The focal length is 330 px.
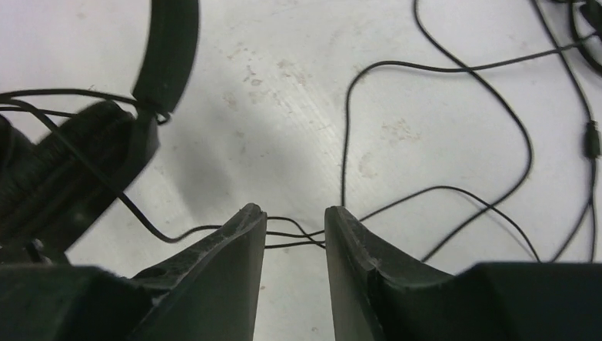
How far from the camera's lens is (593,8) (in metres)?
0.28

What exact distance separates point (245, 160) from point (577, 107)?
32.2 cm

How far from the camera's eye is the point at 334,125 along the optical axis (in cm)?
33.0

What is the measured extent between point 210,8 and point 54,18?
0.582ft

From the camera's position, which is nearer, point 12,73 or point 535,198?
point 535,198

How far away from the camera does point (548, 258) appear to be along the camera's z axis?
30.3 centimetres

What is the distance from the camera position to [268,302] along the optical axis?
1.038ft

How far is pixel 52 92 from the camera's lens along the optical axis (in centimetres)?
35.4

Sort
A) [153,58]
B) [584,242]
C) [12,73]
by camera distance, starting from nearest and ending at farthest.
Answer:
[153,58] → [584,242] → [12,73]

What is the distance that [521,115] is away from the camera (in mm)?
318

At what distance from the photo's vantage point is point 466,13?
332 mm

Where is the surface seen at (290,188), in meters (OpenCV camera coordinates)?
(-0.010, 0.018, 0.326)

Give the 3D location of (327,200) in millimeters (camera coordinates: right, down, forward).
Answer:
(26, 29, 323)

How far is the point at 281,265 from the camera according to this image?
319mm

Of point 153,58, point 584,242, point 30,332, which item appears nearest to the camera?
point 30,332

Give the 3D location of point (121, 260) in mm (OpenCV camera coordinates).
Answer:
(-180, 90, 331)

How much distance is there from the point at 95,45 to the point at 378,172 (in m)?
0.33

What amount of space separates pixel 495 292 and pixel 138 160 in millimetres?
132

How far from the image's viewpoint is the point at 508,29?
0.33 meters

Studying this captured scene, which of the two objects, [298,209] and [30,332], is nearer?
[30,332]

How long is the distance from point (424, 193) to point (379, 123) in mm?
80

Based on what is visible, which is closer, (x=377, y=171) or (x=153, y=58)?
(x=153, y=58)

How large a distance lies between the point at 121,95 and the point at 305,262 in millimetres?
257
